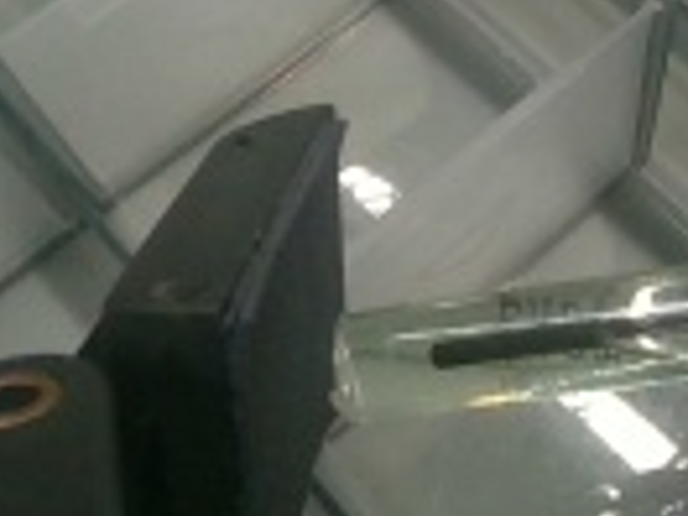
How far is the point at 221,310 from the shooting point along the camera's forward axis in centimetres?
6.8

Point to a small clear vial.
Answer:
[591,325]

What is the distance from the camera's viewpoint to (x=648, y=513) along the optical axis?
0.14 m

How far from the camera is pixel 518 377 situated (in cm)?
8.8

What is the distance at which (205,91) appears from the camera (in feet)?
0.54

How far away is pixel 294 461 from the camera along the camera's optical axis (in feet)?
0.26

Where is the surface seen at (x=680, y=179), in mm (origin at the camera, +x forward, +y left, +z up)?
(158, -48, 11)

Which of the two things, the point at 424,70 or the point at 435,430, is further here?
the point at 424,70

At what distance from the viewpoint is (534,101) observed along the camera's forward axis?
122mm

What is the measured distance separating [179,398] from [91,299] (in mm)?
98

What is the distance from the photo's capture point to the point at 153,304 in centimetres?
6.9

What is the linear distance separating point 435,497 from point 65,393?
0.283 ft

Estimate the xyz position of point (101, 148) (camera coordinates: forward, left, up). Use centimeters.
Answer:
(15.9, 3.2, 1.5)

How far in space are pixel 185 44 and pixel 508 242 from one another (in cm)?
5.1

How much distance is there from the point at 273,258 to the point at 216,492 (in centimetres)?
1.5

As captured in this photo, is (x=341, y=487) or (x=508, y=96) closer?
(x=341, y=487)

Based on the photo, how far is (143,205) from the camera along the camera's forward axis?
16.9 centimetres

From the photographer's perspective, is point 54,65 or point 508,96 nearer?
point 54,65
